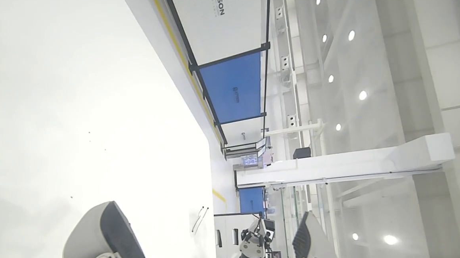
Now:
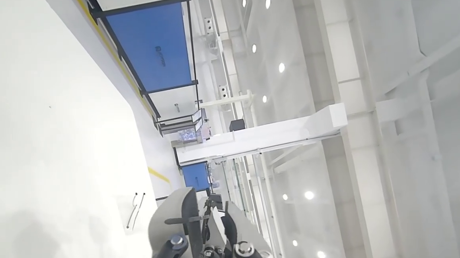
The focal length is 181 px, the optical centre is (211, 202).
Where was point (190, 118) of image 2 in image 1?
[254, 145]
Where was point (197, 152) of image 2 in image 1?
[256, 176]
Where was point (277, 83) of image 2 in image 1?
[355, 111]
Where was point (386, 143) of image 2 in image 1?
out of view
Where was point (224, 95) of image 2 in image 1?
[292, 124]
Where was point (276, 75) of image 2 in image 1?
[356, 103]
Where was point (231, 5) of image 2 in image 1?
[310, 42]
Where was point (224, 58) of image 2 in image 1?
[296, 90]
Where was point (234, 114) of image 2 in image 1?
[301, 142]
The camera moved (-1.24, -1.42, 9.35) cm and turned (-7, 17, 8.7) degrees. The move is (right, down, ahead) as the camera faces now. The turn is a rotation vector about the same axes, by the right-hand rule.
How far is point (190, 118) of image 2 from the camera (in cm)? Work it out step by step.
Match in image 1: (254, 145)
Lens distortion: small
With the camera's turn undone = (254, 145) rotated by (7, -17, -8.7) degrees = (189, 119)
Disparity in x = 189 - 190 = -1 px, too small to triangulate
Depth by eye ≈ 355.8 cm
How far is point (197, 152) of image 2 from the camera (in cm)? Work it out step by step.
Match in image 1: (256, 176)
Lens distortion: small
With the camera's turn undone = (256, 176) rotated by (7, -17, -8.7) degrees = (196, 151)
Disparity in x = 196 - 197 = -1 px, too small to triangulate
Depth by eye ≈ 363.4 cm
